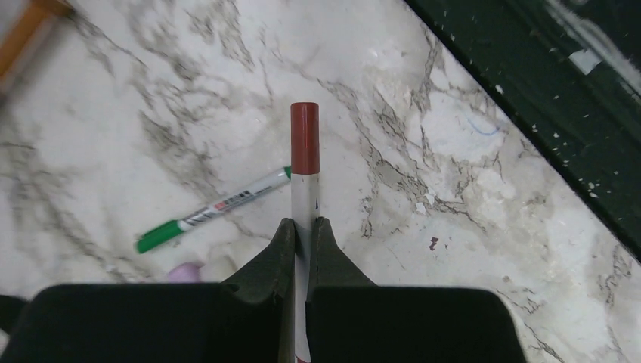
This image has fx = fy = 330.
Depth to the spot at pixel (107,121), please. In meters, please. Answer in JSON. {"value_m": 0.270}
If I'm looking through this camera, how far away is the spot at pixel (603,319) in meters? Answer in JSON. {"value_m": 0.212}
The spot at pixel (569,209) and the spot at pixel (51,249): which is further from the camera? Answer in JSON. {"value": "spot at pixel (51,249)"}
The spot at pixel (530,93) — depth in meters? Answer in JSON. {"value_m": 0.220}
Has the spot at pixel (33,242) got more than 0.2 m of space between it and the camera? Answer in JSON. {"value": true}
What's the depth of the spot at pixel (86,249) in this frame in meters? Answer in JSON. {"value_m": 0.273}
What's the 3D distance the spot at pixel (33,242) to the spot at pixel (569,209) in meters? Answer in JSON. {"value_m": 0.423}
